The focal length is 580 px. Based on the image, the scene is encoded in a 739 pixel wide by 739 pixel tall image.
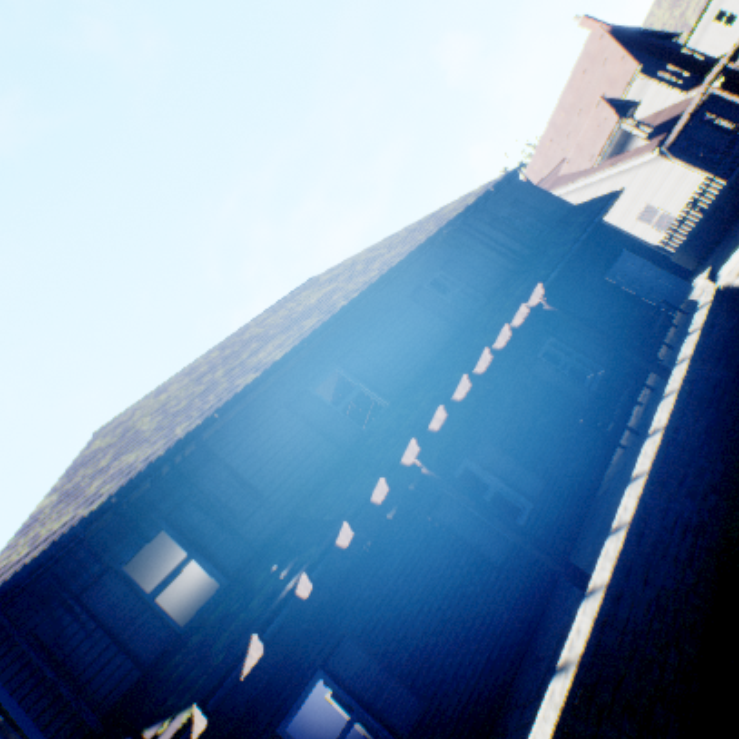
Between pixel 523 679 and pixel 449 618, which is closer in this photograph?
pixel 523 679

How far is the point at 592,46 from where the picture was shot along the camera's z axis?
36.2 metres

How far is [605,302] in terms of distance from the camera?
17274 mm

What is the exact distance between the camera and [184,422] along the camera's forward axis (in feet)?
39.6

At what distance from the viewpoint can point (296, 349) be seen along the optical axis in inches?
507

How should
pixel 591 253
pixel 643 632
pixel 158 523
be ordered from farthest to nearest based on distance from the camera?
pixel 591 253, pixel 158 523, pixel 643 632

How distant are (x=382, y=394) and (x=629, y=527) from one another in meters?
7.39

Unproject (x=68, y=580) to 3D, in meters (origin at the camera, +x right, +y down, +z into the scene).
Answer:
(-4.76, 3.27, 9.36)

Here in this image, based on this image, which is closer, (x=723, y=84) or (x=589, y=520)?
(x=589, y=520)

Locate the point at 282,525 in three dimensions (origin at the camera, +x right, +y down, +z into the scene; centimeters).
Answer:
(-158, 274, 1070)

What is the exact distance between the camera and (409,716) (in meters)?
9.35

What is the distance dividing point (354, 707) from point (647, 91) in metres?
35.2

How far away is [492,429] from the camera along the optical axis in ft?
43.5

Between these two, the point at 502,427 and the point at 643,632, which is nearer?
the point at 643,632

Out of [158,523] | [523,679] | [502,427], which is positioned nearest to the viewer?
[523,679]

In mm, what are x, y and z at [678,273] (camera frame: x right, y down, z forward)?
(10046, -3220, 19185)

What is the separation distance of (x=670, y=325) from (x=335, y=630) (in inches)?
475

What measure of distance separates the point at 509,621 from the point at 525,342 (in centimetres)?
711

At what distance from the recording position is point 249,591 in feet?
30.8

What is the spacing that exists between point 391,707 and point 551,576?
151 inches

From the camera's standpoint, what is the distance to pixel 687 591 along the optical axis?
5.92 metres

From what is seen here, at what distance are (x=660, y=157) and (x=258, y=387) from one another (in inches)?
871

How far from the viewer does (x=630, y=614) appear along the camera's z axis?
5.63 m
